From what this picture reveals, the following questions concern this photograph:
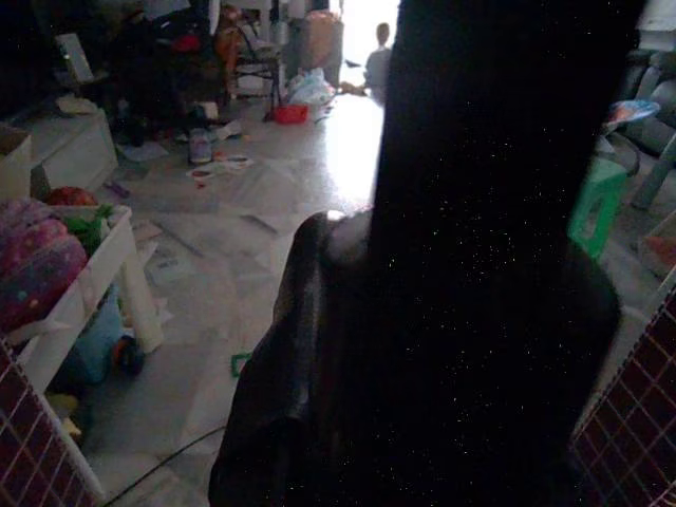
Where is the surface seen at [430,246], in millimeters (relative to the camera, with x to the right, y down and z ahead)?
(10, -1, 48)

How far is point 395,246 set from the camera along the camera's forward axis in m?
0.053

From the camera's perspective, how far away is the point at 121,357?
40.44 inches

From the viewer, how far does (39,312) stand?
2.244ft

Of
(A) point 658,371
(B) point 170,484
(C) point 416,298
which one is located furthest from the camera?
(B) point 170,484

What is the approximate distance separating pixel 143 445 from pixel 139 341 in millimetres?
263

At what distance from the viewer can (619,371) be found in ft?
2.207

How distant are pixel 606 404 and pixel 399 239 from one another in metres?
0.811

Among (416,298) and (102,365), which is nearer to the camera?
(416,298)

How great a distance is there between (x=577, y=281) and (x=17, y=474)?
68.0cm

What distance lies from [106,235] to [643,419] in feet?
3.261

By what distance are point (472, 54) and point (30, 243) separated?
81.0 cm

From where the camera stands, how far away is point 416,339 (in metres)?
0.061

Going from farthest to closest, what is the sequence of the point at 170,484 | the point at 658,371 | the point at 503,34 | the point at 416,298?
the point at 170,484 > the point at 658,371 > the point at 416,298 > the point at 503,34

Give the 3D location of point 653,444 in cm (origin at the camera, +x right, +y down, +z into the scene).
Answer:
(44.2, 27.1, 60.7)

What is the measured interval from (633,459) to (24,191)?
118.4 cm

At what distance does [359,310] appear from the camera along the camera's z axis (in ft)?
0.213

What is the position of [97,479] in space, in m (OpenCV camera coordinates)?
(-0.460, 0.431, 0.816)

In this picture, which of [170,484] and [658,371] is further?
[170,484]

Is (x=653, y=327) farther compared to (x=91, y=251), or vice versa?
(x=91, y=251)

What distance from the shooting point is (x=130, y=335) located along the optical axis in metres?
1.116

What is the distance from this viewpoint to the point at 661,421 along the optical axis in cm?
59.4

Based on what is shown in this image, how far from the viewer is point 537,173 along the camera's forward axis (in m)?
0.054
